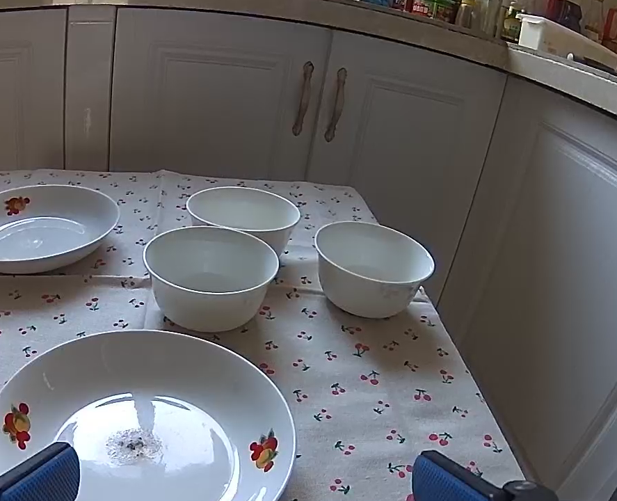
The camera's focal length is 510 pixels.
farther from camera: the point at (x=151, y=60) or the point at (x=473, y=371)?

the point at (x=473, y=371)

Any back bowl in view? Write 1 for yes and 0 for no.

1

